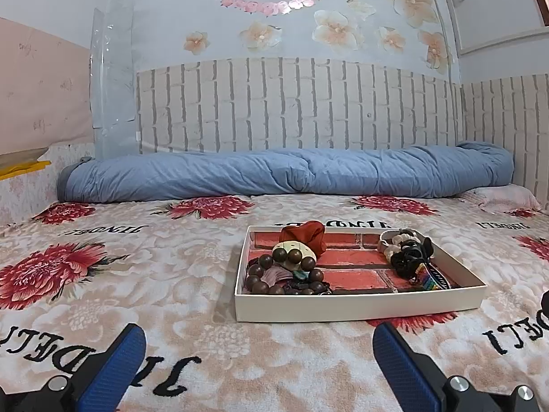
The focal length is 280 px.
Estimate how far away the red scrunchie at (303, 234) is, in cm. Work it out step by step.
Real size ~ 6.4 cm
Edges: (286, 226), (325, 242)
Size in pixels = sqrt((325 - 286)**2 + (242 - 226)**2) = 42 px
Distance = focal length * real size / size in pixels = 280 * 6.4 / 42 = 42.7 cm
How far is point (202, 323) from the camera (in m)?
0.291
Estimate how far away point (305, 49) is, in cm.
111.0
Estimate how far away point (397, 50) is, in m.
1.073
